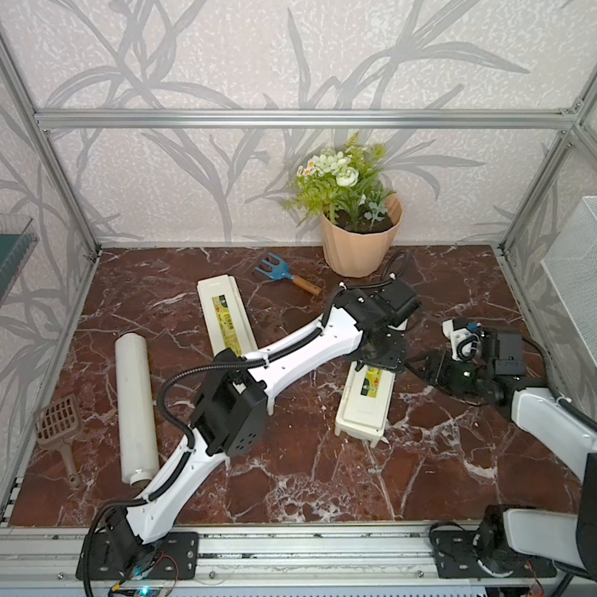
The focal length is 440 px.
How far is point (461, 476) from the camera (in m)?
0.84
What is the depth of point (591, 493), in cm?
45.0
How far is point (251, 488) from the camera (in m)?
0.83
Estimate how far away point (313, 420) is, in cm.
91.1
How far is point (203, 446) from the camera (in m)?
0.59
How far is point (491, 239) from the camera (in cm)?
126.1
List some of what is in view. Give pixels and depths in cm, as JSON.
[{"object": "left plastic wrap roll", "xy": [136, 406], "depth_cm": 88.3}, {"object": "potted green plant", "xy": [361, 226], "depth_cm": 111.1}]
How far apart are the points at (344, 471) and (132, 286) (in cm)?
69.5
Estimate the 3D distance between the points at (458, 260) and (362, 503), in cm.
70.0
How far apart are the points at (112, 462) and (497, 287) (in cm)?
100.5
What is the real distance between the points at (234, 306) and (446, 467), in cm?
54.6
